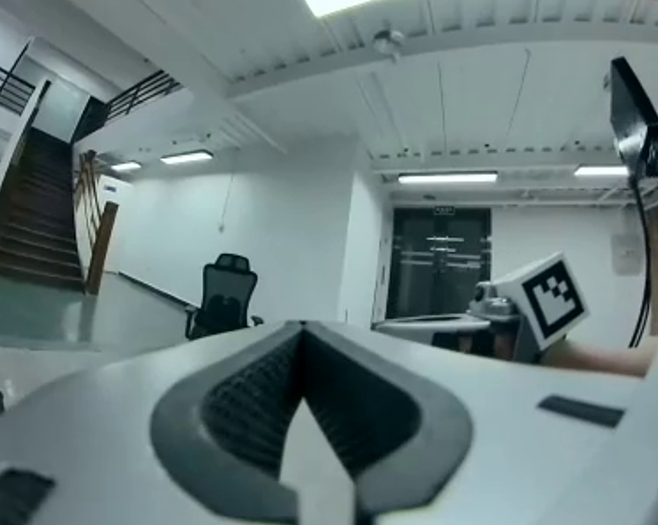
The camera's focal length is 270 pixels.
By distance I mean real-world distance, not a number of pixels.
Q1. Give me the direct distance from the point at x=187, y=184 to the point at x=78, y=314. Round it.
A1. 2.8 m

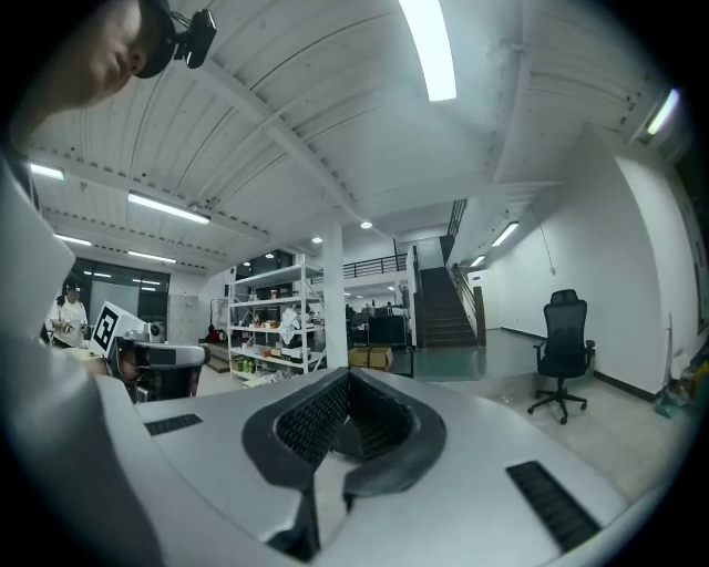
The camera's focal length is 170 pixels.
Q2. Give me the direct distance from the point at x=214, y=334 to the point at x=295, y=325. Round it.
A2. 4.8 m

